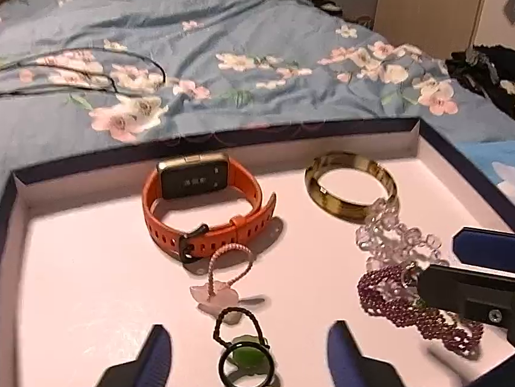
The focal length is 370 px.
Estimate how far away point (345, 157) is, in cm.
25.3
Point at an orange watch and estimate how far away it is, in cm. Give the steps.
Location: (204, 173)
Opposite edges: (145, 222), (259, 185)
Size in the image = √((259 - 145)² + (222 - 185)²) = 120 px
True size ≈ 6.7 cm
Depth = focal length × true size / size in the image = 370 × 6.7 / 120 = 20.7 cm
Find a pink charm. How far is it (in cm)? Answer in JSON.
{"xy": [214, 296], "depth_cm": 16.3}
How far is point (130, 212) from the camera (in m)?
0.210
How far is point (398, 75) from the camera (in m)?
0.667
